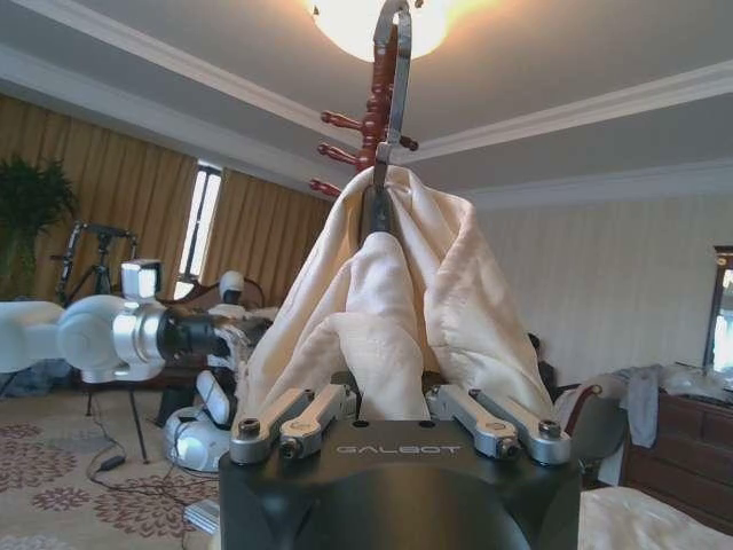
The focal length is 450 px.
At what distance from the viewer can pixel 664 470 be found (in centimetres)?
265.4

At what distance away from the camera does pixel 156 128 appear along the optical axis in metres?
3.961

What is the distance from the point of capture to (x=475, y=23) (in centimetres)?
234.9

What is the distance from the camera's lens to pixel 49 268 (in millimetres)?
3798

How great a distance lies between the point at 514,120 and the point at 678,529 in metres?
2.840

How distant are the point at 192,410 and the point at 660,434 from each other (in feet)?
9.291

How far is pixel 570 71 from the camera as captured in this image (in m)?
2.610

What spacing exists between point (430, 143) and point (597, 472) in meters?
3.041

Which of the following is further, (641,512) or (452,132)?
(452,132)

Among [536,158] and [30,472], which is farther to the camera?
[536,158]

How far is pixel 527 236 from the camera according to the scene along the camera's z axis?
431.4 centimetres

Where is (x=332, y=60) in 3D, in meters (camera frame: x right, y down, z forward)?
(-0.185, -1.446, 2.959)

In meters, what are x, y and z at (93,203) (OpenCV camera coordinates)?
(-2.480, -0.692, 4.126)

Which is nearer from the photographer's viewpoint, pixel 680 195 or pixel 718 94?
pixel 718 94

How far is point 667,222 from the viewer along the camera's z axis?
3.319 metres

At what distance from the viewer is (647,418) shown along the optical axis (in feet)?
8.978

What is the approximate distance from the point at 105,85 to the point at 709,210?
4744mm
